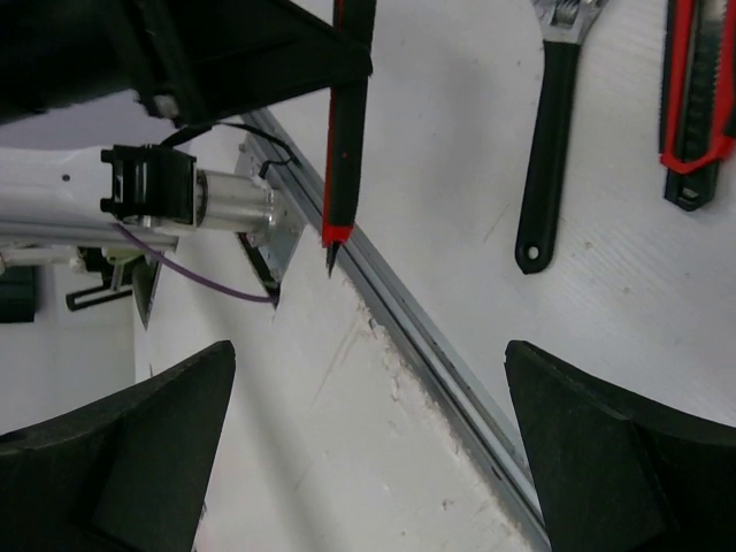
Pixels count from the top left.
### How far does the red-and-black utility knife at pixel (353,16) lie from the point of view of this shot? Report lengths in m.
0.199

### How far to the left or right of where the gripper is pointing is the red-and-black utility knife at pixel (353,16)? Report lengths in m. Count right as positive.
-0.006

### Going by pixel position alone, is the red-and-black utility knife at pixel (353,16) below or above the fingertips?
above

